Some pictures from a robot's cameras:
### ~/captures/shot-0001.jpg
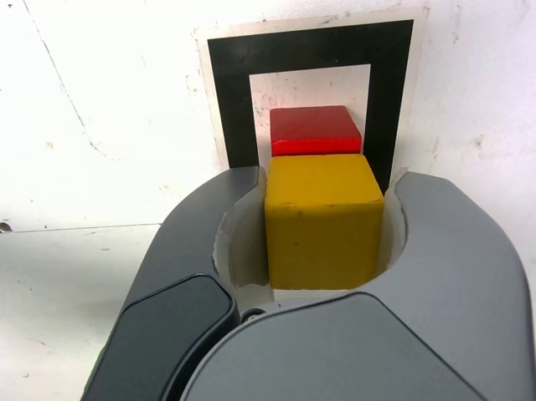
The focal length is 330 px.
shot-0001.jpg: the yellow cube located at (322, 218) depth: 4 inches
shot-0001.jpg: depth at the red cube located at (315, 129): 6 inches
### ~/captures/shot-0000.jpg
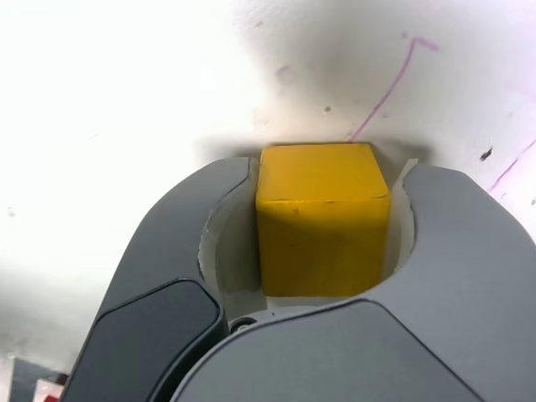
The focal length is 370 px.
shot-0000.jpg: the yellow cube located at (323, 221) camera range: 4 inches
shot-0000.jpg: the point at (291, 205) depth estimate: 4 inches
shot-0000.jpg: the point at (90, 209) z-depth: 7 inches
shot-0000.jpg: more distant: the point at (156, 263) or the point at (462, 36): the point at (462, 36)
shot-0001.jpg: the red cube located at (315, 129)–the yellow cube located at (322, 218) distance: 2 inches
